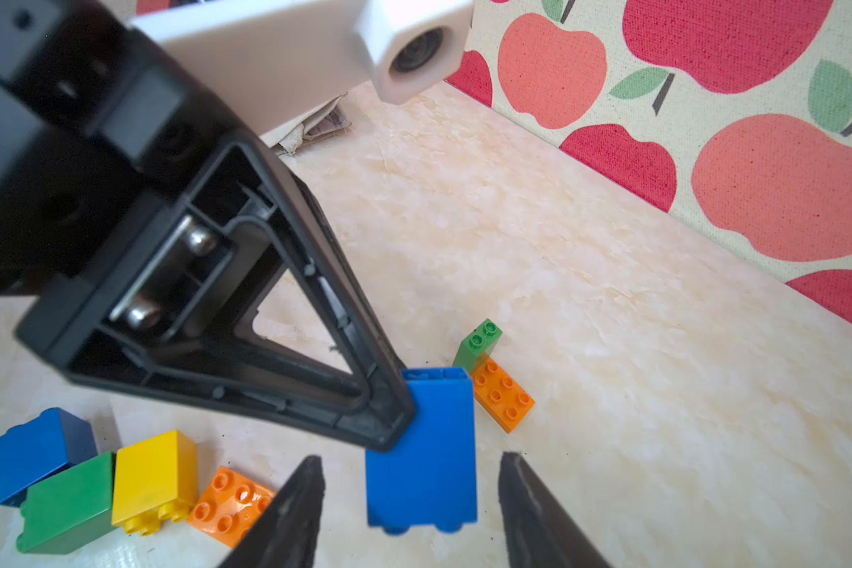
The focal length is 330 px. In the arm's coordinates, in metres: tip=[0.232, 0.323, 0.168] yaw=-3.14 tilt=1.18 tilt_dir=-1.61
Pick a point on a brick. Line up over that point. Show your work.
Brick: at (422, 451)
Spot straight below the gripper: (409, 475)
Error right in the image ≈ 0.002 m
Error up in the image ≈ 0.002 m
Image right, in the arm's axes = (cos(yaw), sin(yaw)) = (cos(-3.14), sin(-3.14)) = (-1.000, -0.002)
Image up, in the arm's axes = (-sin(yaw), cos(yaw)) = (0.002, -1.000)
Move = error right × image right + error up × image up = 0.002 × (-1.000, -0.002) + 0.002 × (0.002, -1.000) = (-0.002, -0.002) m
Goal = tip + move = (0.232, 0.323) + (-0.002, -0.002) = (0.230, 0.321) m
Length of the move = √((-0.002)² + (-0.002)²) = 0.003 m
Already lined up (within 0.02 m)? 0.003 < 0.02, so yes
